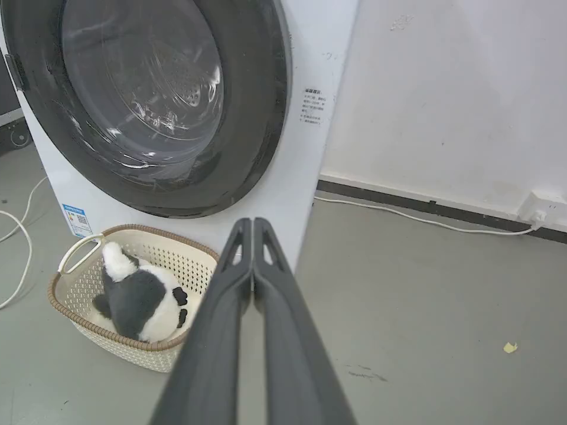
What's the camera depth reading for the spot at pixel [67, 177]? No need to be exact.
The distance from the camera to the spot at pixel [67, 177] comes out to 60 centimetres.
Quick one: the spot at pixel [113, 46] or the wall socket @ [540, 206], which is farther out from the camera?
Checking the wall socket @ [540, 206] against the spot at pixel [113, 46], the farther from the camera turns out to be the wall socket @ [540, 206].
How far does the camera sit from the spot at pixel [58, 135]? No need to be exact.
From the lens, the spot at pixel [58, 135] is about 49 centimetres away.
